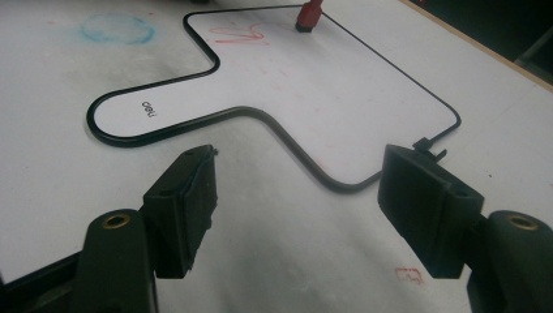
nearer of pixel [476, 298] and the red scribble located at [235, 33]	pixel [476, 298]
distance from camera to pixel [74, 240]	112 mm
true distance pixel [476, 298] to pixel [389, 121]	156 mm
